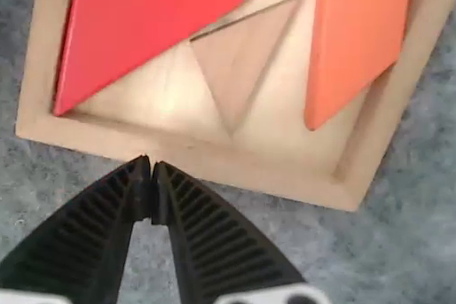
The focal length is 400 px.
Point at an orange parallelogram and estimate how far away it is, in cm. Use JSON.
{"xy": [361, 11], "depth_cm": 12.7}
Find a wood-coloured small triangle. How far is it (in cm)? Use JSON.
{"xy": [239, 64], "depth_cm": 13.5}
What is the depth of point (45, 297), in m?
0.073
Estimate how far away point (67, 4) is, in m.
0.125
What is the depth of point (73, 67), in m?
0.130
